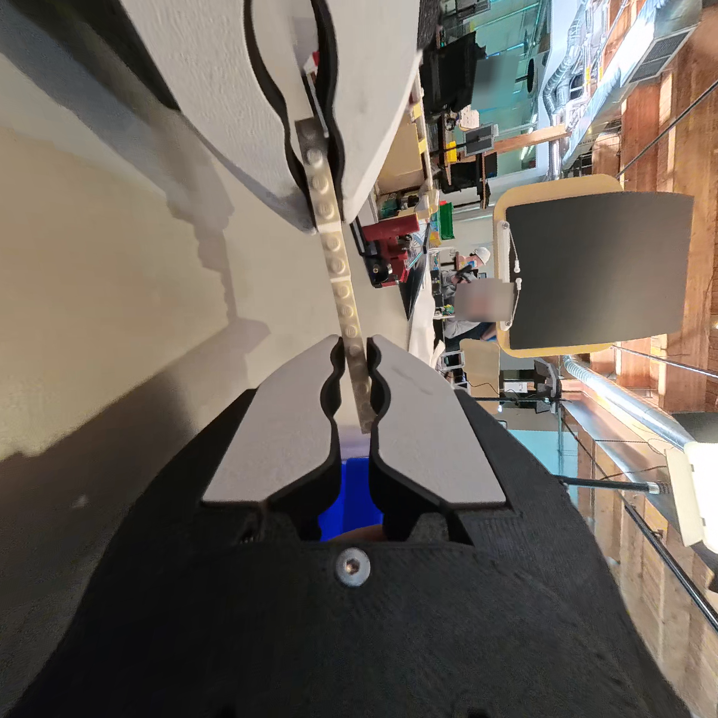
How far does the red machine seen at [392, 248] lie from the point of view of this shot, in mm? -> 288 mm
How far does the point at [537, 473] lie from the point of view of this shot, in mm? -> 69 mm
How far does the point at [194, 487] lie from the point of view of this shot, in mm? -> 67 mm
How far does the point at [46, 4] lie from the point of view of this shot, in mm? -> 79 mm
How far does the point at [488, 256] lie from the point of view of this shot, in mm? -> 3844 mm
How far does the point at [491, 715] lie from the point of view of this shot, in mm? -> 37 mm
